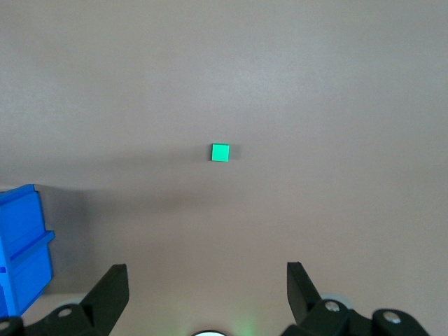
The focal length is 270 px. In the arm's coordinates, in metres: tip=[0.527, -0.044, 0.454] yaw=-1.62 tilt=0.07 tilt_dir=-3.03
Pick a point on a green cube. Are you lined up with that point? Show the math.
Green cube: at (220, 150)
Spot straight below the gripper: (216, 159)
Error right in the image ≈ 0.009 m
Error up in the image ≈ 0.020 m
Image right, in the arm's axes = (cos(yaw), sin(yaw)) = (cos(-1.62), sin(-1.62)) = (-0.049, -0.999)
Image up, in the arm's axes = (-sin(yaw), cos(yaw)) = (0.999, -0.049)
Move = error right * image right + error up * image up = 0.009 * (-0.049, -0.999) + 0.020 * (0.999, -0.049) = (0.020, -0.010) m
Goal = tip + move = (0.527, -0.044) + (0.020, -0.010) = (0.547, -0.054) m
Distance to move = sqrt(0.020^2 + (-0.010)^2) = 0.022 m
Lined up (within 0.02 m)? 0.022 >= 0.02, so no
